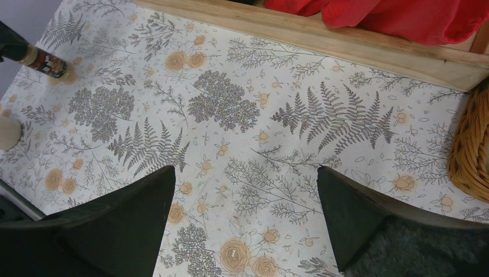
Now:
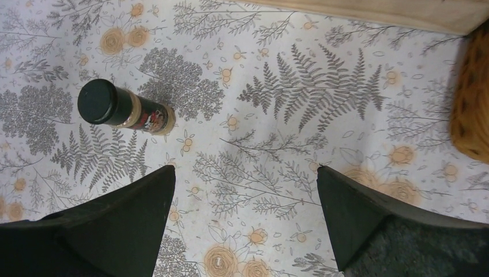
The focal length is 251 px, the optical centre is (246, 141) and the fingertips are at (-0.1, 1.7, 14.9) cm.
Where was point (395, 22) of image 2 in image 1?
[407, 74]
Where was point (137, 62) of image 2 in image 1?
[192, 79]
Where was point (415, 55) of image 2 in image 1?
[423, 102]
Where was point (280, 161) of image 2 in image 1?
[299, 174]
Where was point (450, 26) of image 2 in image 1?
[452, 82]
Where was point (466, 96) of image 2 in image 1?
[461, 139]
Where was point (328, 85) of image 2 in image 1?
[348, 117]
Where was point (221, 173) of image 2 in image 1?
[248, 177]
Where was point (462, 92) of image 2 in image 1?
[459, 136]
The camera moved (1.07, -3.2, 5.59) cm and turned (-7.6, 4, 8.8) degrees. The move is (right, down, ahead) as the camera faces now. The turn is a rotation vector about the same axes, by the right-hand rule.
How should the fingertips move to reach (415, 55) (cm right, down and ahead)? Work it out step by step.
Same point in image 1: (423, 102)
Lens distortion: small
Corrected for the turn = (423, 102) rotated by (7.6, -4, -8.8) degrees = (393, 44)
Parallax in x = 393 - 415 = -22 px
Pixels from centre = 393 - 246 = 147 px
Depth = (focal length · move right - pixels from centre · move ahead) / parallax = (251 · 1.07 - 147 · 5.59) / (-22) = (268.57 - 821.73) / (-22) = -553.16 / (-22) = 25.1 cm
Right of the camera ≈ 17.1 cm
Down from the camera ≈ -8.7 cm
From the fingertips = (right, down, depth) - fingertips = (17.1, -8.7, 25.1) - (-0.1, 1.7, 14.9) = (17.2, -10.4, 10.2) cm
If I closed now, would that point be between the fingertips? no
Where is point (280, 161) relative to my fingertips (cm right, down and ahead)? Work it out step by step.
Same point in image 1: (299, 174)
Lens distortion: small
Corrected for the turn = (299, 174) rotated by (7.6, -4, -8.8) degrees = (282, 133)
Parallax in y = 133 - 161 = -28 px
Pixels from centre = 133 - 141 = -8 px
Depth = (focal length · move down - pixels from centre · move ahead) / parallax = (251 · (-3.2) - (-8) · 5.59) / (-28) = (-803.2 - (-44.72)) / (-28) = -758.48 / (-28) = 27.1 cm
Right of the camera = (x - centre x) · depth / focal length = (280 - 246) · 27.1 / 251 = 3.7 cm
Down from the camera = (y - centre y) · depth / focal length = (161 - 141) · 27.1 / 251 = 2.2 cm
From the fingertips = (right, down, depth) - fingertips = (3.7, 2.2, 27.1) - (-0.1, 1.7, 14.9) = (3.8, 0.5, 12.2) cm
If I closed now, would that point be between the fingertips? no
